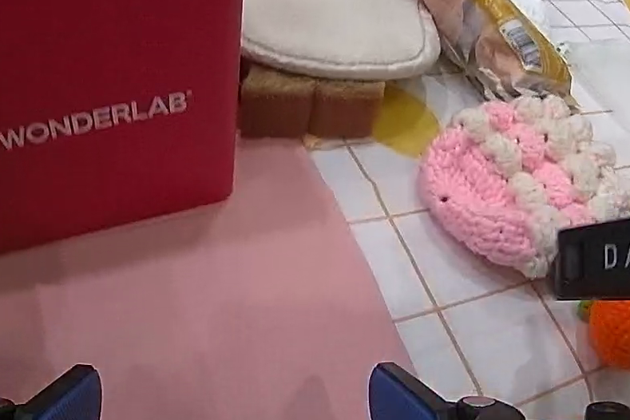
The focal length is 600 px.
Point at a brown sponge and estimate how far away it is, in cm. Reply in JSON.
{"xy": [303, 103], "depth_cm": 26.4}
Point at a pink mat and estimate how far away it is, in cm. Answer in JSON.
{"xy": [199, 306], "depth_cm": 22.4}
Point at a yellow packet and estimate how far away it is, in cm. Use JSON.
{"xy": [480, 18], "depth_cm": 28.5}
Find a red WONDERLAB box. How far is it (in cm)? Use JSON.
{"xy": [71, 59], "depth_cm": 17.9}
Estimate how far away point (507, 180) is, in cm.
24.4
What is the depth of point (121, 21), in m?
0.175
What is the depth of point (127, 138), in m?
0.212
